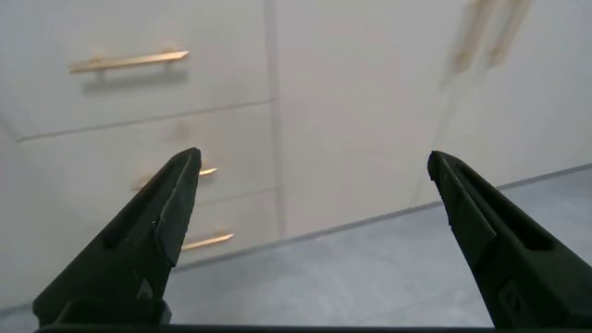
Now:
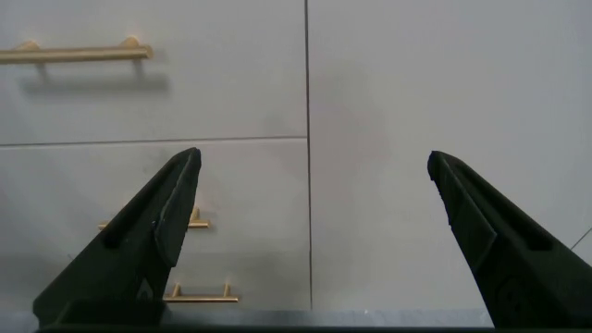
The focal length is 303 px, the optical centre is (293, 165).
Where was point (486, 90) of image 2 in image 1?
[359, 76]
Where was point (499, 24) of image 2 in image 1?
[357, 43]
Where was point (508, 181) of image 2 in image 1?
[383, 127]
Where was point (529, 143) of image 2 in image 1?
[387, 103]
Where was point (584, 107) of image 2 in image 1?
[405, 80]
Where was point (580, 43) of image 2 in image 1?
[393, 49]
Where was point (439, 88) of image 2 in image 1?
[337, 77]
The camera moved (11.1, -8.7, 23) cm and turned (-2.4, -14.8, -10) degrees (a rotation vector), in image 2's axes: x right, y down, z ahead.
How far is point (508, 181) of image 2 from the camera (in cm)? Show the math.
In image 1: (383, 127)
Lens distortion: small
Without the rotation = (383, 127) rotated by (2.4, 14.8, 10) degrees = (485, 134)
Disparity in y = 134 - 181 = -47 px
Pixels from centre = 134 - 165 = -31 px
Depth = (focal length × move down - pixels from centre × move ahead) / disparity = (303 × (-8.7) - (-31) × 23) / (-47) = (-2636.1 - (-713)) / (-47) = -1923.1 / (-47) = 40.9 cm
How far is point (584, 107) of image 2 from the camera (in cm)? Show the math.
In image 1: (405, 80)
Lens distortion: small
Without the rotation = (405, 80) rotated by (2.4, 14.8, 10) degrees = (525, 84)
Disparity in x = 525 - 584 = -59 px
Pixels from centre = 525 - 293 = 232 px
Depth = (focal length × move right - pixels from centre × move ahead) / disparity = (303 × 11.1 - 232 × 23) / (-59) = (3363.3 - 5336) / (-59) = -1972.7 / (-59) = 33.4 cm
